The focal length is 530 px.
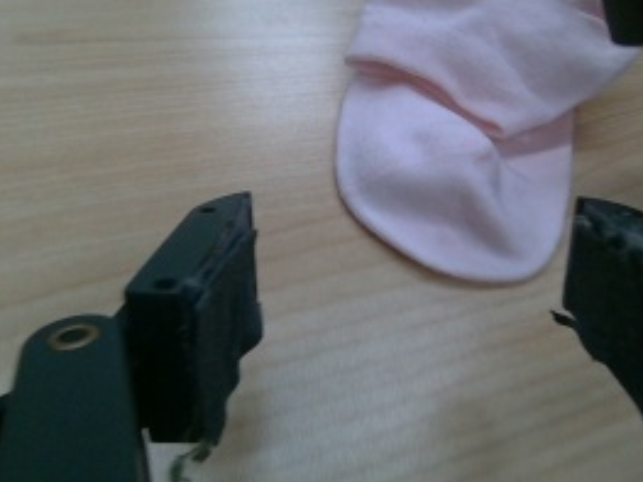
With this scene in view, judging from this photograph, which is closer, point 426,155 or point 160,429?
point 160,429

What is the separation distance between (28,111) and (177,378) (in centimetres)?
13.0

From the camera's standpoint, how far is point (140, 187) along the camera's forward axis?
5.94 inches

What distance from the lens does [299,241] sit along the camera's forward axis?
0.144 m

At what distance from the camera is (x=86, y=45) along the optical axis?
0.185 meters

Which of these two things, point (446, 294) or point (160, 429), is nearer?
point (160, 429)

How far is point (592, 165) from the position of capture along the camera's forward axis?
17.1cm

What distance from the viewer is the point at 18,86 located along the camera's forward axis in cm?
17.1

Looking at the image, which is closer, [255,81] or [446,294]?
[446,294]

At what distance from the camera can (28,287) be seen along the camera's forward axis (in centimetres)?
13.1

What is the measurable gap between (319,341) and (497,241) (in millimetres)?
55

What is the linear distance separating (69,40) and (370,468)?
168mm

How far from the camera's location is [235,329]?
86 millimetres

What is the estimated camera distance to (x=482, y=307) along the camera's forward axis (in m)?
0.136

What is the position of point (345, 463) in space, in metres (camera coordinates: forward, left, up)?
(0.112, -0.005, -0.047)

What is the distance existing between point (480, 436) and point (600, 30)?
0.134 metres

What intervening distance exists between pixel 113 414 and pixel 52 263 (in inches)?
3.55

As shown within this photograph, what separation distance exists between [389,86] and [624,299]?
115 millimetres

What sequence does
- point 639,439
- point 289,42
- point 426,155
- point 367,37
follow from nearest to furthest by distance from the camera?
point 639,439 < point 426,155 < point 367,37 < point 289,42

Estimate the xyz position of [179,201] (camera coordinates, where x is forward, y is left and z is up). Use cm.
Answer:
(14.9, 3.9, 1.1)

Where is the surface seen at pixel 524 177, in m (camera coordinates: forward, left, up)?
(0.159, -0.063, 0.020)

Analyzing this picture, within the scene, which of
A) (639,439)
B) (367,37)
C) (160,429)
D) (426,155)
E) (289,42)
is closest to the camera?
(160,429)

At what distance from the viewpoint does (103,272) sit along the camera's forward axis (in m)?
0.134
